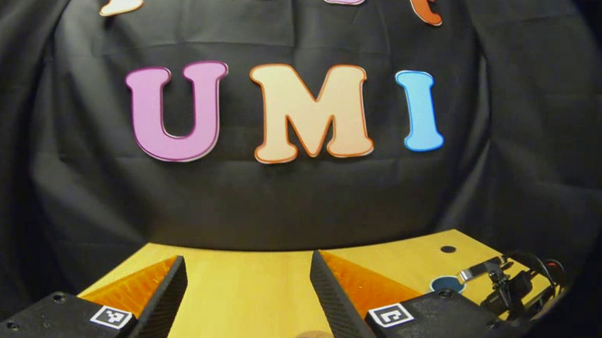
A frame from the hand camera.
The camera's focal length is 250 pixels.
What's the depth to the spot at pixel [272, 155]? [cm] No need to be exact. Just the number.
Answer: 68
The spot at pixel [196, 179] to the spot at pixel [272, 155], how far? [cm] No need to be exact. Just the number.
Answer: 23
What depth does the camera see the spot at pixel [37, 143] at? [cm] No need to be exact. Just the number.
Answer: 46
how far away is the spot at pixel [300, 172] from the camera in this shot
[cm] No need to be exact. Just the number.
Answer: 70
